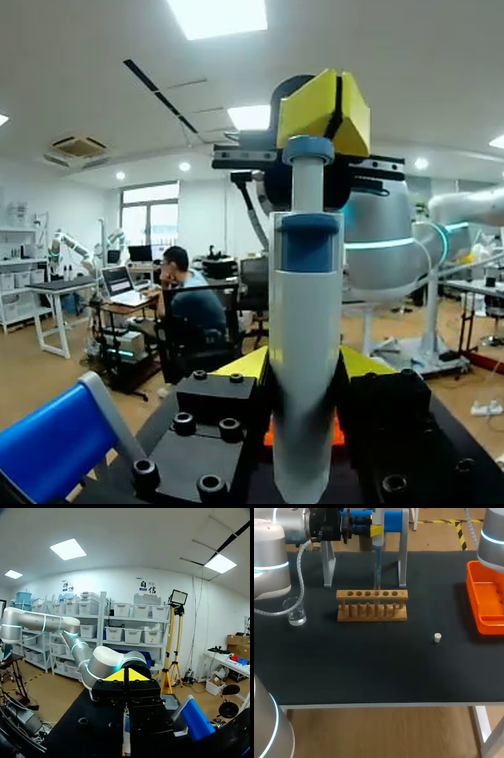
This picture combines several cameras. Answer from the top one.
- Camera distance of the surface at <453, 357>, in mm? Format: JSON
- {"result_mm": 1800}
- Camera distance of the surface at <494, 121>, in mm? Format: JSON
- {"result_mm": 2092}
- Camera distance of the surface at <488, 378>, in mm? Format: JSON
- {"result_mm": 1443}
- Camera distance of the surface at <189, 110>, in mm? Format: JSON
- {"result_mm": 2765}
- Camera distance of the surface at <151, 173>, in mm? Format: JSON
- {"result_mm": 5071}
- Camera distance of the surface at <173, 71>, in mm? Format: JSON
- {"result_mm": 1946}
